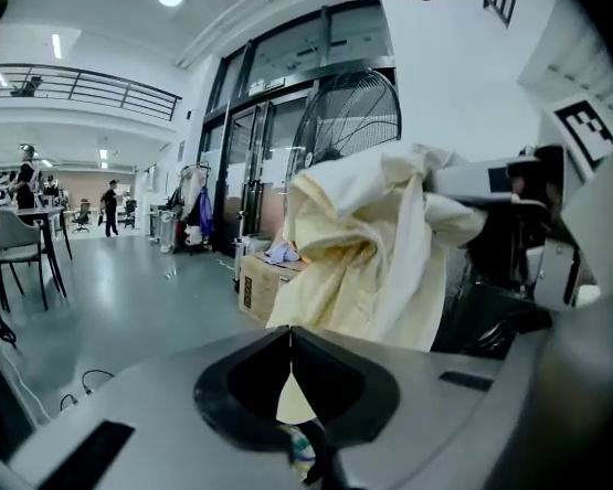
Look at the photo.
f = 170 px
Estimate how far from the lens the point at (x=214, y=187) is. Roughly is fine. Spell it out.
Two hundred fifty-one centimetres.
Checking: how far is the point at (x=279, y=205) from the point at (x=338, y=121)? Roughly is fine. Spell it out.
One hundred twenty-one centimetres.
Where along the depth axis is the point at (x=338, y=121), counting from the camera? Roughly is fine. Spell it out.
One hundred sixty-one centimetres.
